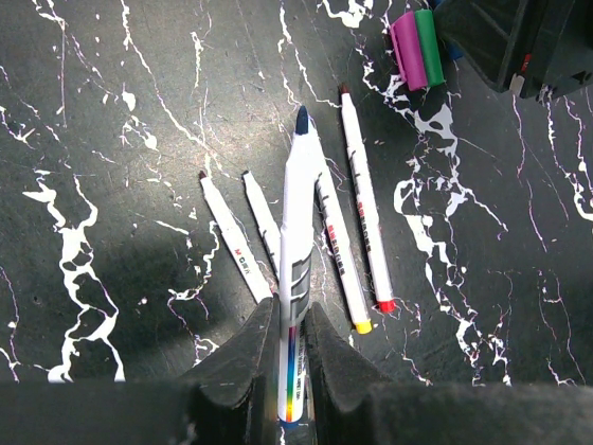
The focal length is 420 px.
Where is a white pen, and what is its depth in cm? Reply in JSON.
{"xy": [366, 209], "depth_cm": 23.9}
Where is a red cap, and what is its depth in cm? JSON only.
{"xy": [388, 306], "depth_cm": 24.8}
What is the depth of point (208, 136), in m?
0.218
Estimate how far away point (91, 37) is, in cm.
19.7
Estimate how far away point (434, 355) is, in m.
0.273
